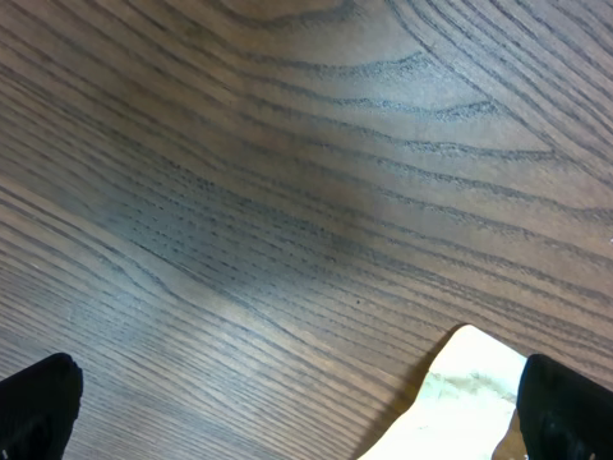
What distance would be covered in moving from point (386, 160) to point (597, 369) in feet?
0.500

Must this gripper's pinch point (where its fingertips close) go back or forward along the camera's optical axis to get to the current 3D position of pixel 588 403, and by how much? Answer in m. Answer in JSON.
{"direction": "back", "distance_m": 0.022}

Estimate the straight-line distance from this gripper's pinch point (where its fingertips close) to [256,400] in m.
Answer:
0.126

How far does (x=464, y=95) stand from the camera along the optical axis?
15.6 cm

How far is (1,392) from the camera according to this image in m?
0.071

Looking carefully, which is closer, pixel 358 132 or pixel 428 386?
pixel 358 132

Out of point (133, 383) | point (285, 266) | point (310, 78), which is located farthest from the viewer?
point (133, 383)

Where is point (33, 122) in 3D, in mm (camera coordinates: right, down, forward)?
(-105, -41, 155)

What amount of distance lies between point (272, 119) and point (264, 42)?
0.088ft

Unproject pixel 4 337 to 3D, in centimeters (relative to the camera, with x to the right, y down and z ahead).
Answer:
(-14.3, 5.1, 19.0)

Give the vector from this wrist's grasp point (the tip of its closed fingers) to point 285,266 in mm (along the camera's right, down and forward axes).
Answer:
(-6, -18, 85)

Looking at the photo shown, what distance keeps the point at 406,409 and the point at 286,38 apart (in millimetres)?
182

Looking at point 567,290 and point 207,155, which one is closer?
point 207,155

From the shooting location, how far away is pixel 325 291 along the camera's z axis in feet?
0.608

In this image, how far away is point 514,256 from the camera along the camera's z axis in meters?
0.181

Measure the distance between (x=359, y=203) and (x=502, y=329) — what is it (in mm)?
93

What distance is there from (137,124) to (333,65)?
0.254 ft

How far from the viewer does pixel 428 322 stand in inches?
7.60

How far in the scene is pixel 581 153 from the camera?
165mm

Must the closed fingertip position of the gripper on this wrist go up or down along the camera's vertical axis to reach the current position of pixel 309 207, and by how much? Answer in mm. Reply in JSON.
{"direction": "up", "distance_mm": 43}

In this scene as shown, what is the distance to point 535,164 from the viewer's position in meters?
0.166

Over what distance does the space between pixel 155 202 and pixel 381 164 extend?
9.3 cm

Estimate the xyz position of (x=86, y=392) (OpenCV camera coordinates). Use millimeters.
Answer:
(-111, 82, 203)

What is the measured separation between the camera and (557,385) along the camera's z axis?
3.13 inches

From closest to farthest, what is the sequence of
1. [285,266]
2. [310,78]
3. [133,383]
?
1. [310,78]
2. [285,266]
3. [133,383]

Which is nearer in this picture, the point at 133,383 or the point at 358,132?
the point at 358,132

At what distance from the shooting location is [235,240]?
17.5 cm
